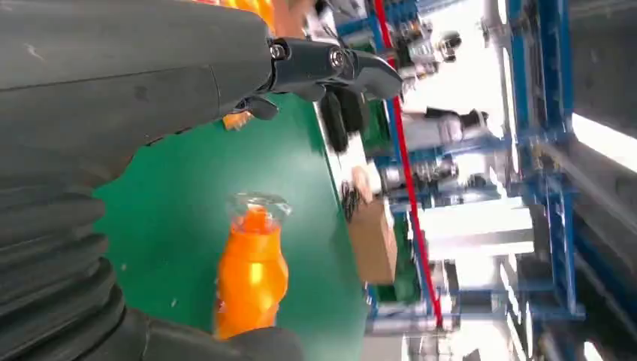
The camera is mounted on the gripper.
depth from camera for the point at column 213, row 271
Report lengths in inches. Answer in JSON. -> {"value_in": 16.0}
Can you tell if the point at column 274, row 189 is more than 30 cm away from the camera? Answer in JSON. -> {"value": true}
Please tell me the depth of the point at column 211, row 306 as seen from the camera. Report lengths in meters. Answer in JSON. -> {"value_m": 0.391}
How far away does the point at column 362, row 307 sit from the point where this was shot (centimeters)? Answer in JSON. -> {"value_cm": 97.1}
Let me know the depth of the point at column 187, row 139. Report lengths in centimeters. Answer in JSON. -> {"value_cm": 41.0}
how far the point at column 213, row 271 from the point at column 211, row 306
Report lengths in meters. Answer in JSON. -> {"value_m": 0.042}
